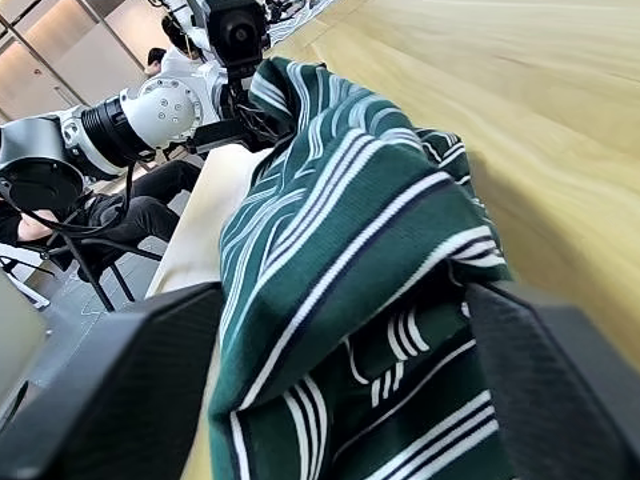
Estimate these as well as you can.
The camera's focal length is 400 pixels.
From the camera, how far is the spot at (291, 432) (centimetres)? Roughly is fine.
The spot at (291, 432) sits about 11 cm away.
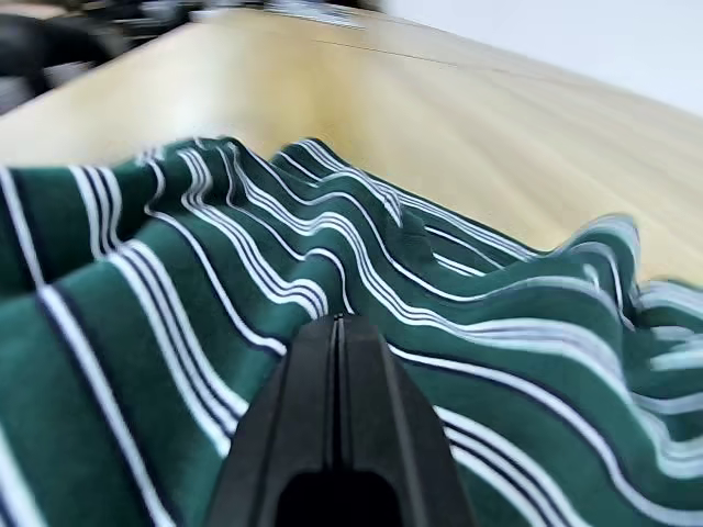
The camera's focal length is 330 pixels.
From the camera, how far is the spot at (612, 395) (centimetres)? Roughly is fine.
The spot at (612, 395) sits about 9 cm away.
